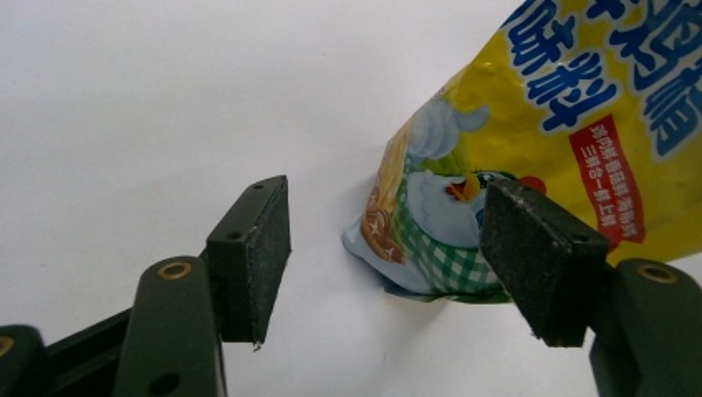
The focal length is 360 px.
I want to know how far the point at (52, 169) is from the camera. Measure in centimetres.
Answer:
It's roughly 15.1 cm from the lens.
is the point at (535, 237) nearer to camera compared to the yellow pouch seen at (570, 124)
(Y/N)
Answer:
Y.
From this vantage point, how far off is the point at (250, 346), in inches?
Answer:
Looks like 5.9 in.
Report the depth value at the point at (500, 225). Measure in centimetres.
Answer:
About 9.1 cm.
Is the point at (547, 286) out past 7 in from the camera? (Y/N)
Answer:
N.
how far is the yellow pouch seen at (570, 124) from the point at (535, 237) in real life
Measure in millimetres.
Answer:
Looks like 53 mm.
